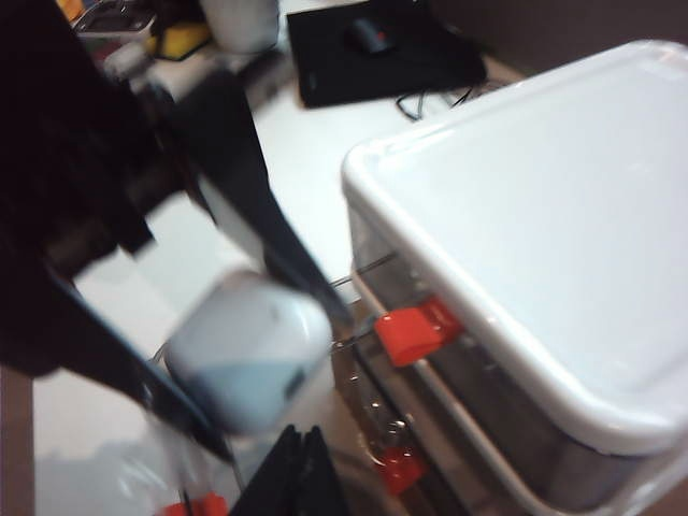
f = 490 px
Guess how far the earphone case is from the lens. -> 13.3 cm
